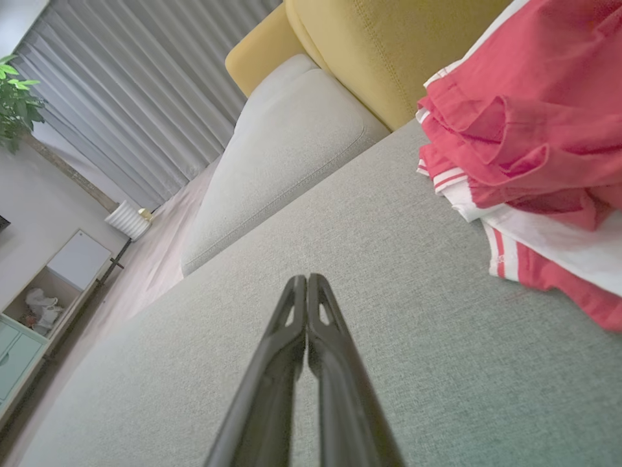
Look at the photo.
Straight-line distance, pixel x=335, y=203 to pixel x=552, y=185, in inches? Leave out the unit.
9.5
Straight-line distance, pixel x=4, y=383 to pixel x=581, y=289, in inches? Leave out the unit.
100.6
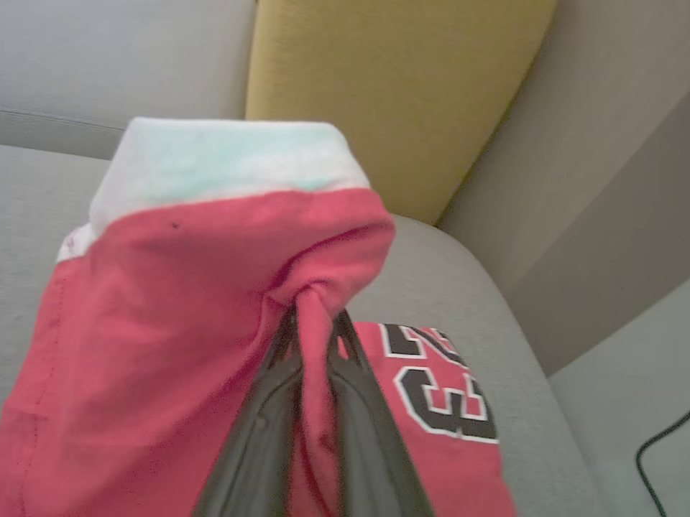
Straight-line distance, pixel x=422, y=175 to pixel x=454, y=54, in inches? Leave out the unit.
5.5
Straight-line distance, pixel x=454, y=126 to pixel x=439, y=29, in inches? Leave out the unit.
4.1
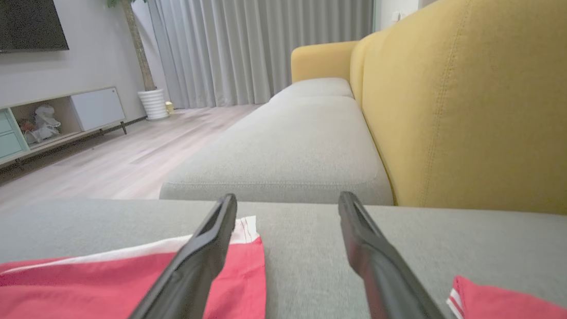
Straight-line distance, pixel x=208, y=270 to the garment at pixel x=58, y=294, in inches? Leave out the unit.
9.0
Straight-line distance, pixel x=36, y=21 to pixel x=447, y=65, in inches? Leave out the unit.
122.4
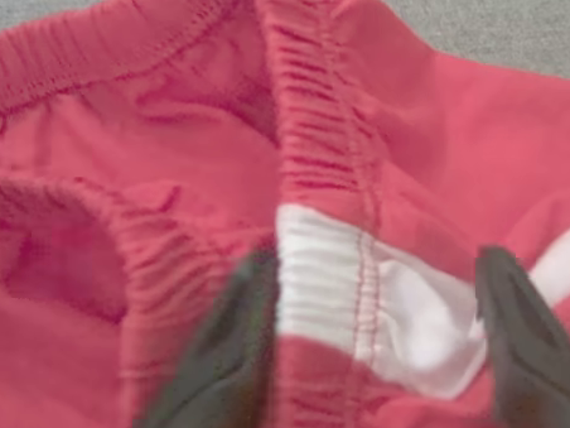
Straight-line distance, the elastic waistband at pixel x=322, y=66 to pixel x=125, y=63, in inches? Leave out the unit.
2.2
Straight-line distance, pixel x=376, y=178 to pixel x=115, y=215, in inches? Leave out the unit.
1.8
